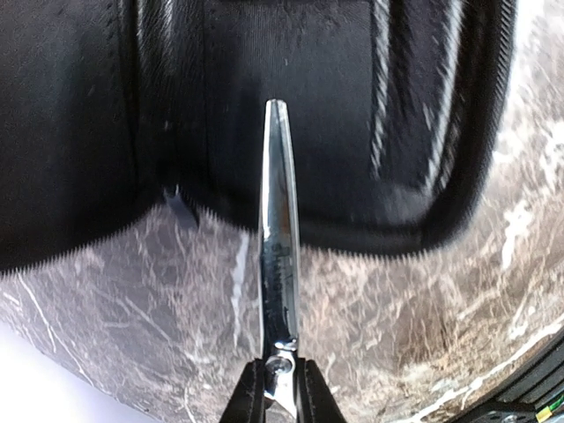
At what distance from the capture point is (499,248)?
10.0cm

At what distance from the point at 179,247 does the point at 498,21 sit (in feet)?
0.486

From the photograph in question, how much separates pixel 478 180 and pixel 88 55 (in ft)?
0.409

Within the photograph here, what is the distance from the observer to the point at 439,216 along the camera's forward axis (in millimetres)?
83

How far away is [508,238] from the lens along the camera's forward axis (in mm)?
97

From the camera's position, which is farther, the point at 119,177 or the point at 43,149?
the point at 119,177

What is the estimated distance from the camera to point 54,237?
0.089m

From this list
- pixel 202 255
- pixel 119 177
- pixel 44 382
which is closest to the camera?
pixel 119 177

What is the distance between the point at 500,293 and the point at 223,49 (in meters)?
0.151

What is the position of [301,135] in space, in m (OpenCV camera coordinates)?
(0.008, -0.023, 0.087)

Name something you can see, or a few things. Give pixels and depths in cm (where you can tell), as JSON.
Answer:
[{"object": "black case", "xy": [89, 133], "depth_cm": 8.5}, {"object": "silver scissors", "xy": [279, 263]}]

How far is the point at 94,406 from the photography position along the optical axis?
0.326 metres

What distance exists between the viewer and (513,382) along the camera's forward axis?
0.141 m

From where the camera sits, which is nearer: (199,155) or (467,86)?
(467,86)

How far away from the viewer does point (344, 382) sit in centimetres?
16.6

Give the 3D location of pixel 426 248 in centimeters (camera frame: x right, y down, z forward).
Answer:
(4.8, 1.2, 8.7)

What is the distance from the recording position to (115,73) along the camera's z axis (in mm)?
82

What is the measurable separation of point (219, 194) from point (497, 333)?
0.156 meters
